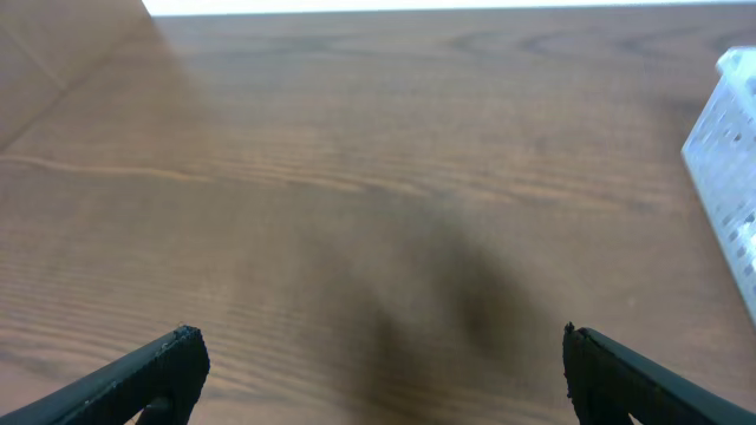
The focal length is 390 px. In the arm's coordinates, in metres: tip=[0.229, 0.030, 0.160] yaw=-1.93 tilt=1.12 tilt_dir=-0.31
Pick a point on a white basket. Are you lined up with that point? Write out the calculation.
White basket: at (721, 145)
Spot straight below the gripper: below the image
Offset right in the image ≈ 0.245 m
Offset up in the image ≈ 0.184 m
Image right, in the arm's axes = (cos(yaw), sin(yaw)) = (cos(-1.93), sin(-1.93)) = (-0.352, -0.936)
Image up, in the arm's axes = (-sin(yaw), cos(yaw)) = (0.936, -0.352)
Move = offset right * image right + offset up * image up = 0.245 * (-0.352, -0.936) + 0.184 * (0.936, -0.352) = (0.086, -0.294) m
New position = tip + move = (0.229, 0.030) + (0.086, -0.294) = (0.315, -0.264) m
Length of the move = sqrt(0.086^2 + (-0.294)^2) = 0.306 m
Lined up (within 0.02 m)? 0.306 >= 0.02, so no
